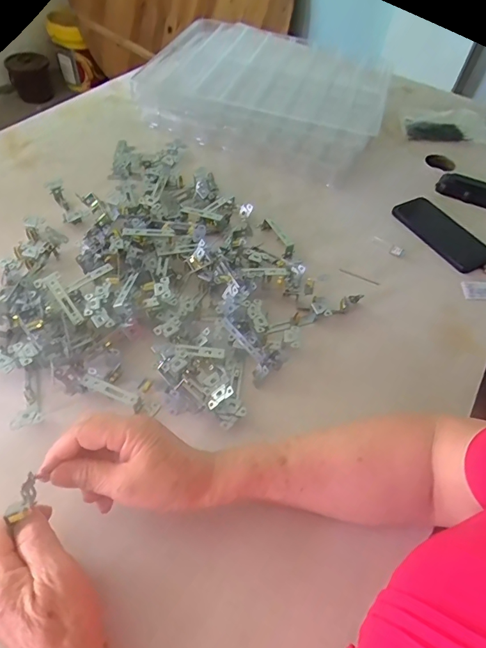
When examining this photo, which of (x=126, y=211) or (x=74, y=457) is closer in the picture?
(x=74, y=457)

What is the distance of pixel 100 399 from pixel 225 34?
2.709ft

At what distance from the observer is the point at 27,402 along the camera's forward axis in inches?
17.55

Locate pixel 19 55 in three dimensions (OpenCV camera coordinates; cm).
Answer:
(-123.2, -148.2, 227.5)

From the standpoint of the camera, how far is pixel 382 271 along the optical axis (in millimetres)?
623

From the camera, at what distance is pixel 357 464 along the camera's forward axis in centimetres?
36.4

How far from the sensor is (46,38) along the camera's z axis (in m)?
2.235

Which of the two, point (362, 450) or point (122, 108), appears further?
point (122, 108)

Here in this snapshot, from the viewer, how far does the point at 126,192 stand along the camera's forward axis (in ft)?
2.150

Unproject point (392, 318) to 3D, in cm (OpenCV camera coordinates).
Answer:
(21.0, -0.8, 57.9)

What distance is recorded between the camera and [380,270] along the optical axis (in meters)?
0.623

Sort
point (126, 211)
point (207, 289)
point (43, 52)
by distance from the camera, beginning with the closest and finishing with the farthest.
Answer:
point (207, 289)
point (126, 211)
point (43, 52)

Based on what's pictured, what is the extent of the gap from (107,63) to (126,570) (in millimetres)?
2596

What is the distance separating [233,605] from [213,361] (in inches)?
9.41

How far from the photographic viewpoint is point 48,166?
0.725 meters

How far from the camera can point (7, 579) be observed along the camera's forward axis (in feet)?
0.933

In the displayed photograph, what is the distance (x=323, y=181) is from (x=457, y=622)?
0.664 meters

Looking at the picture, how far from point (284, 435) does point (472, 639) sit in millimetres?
259

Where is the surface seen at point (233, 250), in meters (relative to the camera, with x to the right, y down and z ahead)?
(-0.014, -0.109, 0.611)

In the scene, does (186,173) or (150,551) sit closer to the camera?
(150,551)

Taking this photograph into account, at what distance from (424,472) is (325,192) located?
51.3 cm

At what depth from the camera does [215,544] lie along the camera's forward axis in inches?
15.15

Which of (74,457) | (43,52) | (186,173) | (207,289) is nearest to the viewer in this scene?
(74,457)
